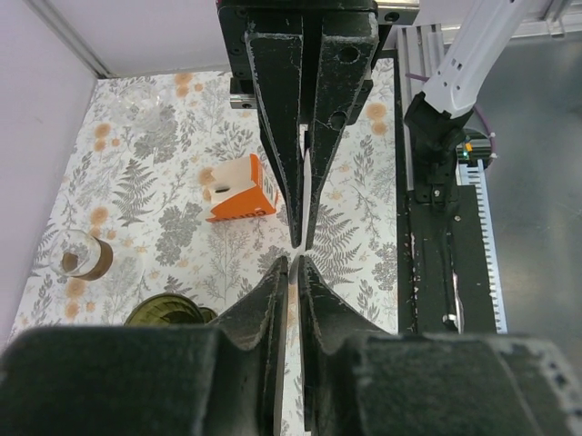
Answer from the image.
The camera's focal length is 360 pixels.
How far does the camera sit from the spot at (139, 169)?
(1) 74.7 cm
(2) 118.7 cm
1
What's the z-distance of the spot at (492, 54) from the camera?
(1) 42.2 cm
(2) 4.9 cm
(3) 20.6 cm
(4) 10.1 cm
1
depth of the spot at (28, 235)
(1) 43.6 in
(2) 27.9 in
2
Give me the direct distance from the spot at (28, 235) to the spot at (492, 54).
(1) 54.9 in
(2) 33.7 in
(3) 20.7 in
2
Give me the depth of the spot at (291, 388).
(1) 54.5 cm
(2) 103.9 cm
1
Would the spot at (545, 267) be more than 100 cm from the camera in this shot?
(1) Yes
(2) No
2
